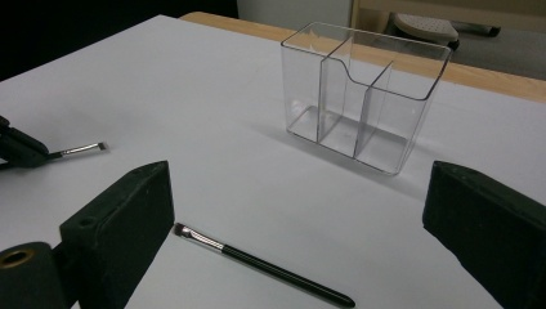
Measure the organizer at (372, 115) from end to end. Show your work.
Real span ~ 12.8 cm
Endpoints: (283, 56), (426, 114)
Span in pixels = sqrt((426 - 283)**2 + (114 - 56)**2) = 154 px
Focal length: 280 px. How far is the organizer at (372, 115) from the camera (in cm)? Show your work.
Depth = focal length * real span / span in pixels = 280 * 12.8 / 154 = 23.3 cm
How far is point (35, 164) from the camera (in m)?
0.30
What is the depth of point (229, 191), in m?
0.26
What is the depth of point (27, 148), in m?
0.29
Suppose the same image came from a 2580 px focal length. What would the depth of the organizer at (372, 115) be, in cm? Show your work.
Depth = focal length * real span / span in pixels = 2580 * 12.8 / 154 = 214.4 cm
